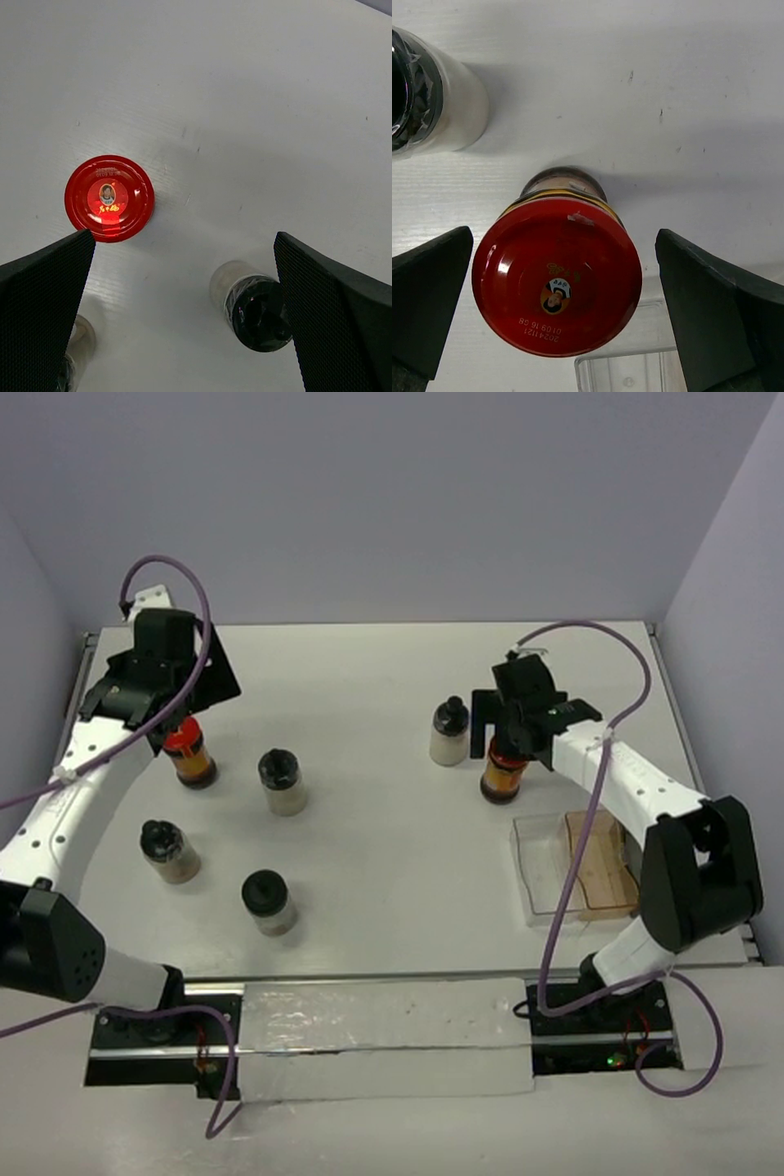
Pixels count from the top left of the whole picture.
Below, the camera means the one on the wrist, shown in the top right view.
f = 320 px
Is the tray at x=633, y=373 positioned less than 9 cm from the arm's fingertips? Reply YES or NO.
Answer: NO.
